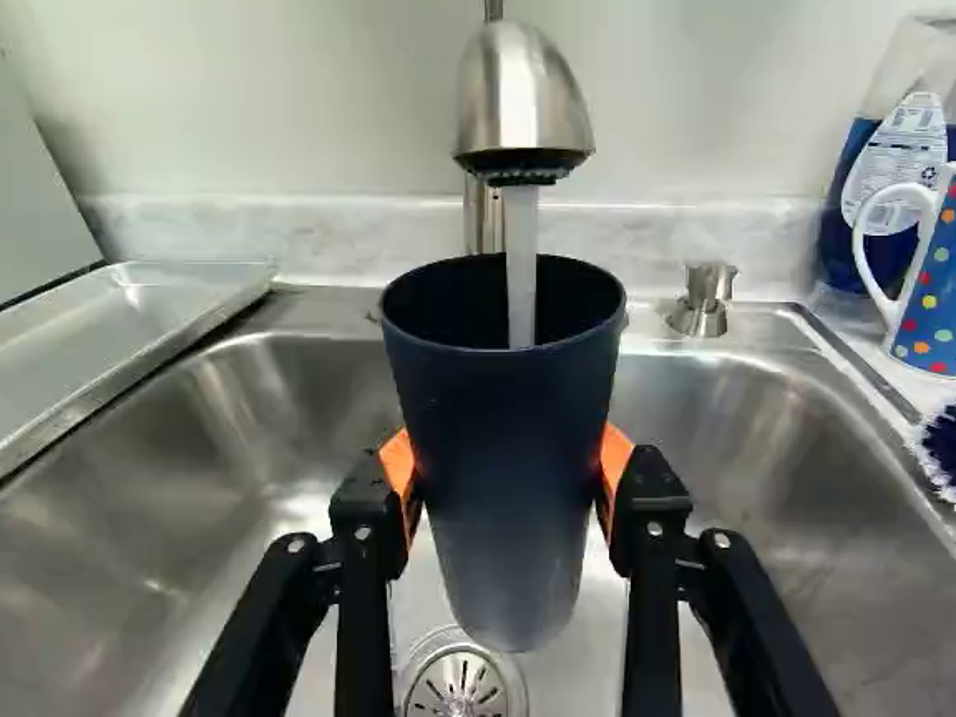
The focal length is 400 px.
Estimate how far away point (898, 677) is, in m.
0.198
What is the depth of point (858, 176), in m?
0.331
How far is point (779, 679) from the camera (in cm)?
8.4
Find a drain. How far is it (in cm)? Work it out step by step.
Pixel: (460, 704)
Edges: (404, 683), (525, 683)
Span in the image = 525 - 404 = 121 px
Real span ≈ 10.2 cm
Distance = focal length × real span / span in the image = 400 × 10.2 / 121 = 33.7 cm
